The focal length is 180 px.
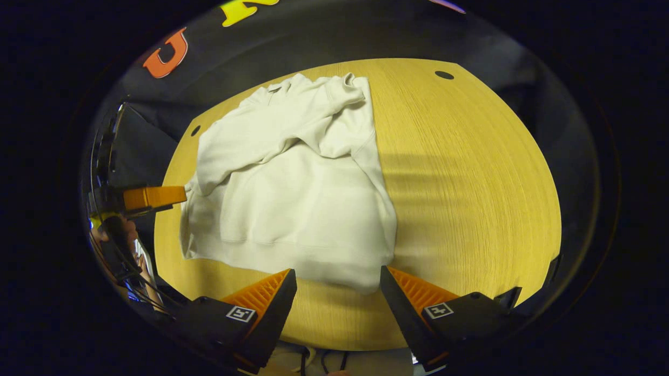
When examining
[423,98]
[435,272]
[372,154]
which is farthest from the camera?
[423,98]

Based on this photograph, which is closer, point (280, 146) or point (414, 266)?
point (414, 266)

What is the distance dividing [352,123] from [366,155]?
0.253ft

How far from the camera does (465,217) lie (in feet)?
0.584

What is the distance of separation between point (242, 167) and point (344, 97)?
232 millimetres

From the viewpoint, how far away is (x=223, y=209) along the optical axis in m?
0.246

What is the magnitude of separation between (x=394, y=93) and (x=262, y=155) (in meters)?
0.298

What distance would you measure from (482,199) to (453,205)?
5.5cm

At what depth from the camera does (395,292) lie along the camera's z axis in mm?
99

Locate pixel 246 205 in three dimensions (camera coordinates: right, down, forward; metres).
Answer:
(-0.135, 0.030, 0.241)

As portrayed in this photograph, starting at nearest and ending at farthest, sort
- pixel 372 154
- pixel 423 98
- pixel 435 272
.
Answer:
pixel 435 272
pixel 372 154
pixel 423 98

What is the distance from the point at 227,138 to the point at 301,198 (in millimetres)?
272

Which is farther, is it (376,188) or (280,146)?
(280,146)

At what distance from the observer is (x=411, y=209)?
0.202 metres

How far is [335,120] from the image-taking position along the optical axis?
276mm

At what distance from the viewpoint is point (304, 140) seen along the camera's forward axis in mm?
244

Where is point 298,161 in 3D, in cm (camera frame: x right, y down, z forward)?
(-5.4, -4.6, 25.3)

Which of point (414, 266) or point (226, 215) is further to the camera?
point (226, 215)

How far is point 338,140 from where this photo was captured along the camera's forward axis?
0.255m

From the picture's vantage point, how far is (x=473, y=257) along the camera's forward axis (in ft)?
0.502

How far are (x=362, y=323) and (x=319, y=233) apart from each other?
151 mm

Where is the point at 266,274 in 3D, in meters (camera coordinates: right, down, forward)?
(-0.099, 0.140, 0.206)

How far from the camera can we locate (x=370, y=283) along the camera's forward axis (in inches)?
6.73
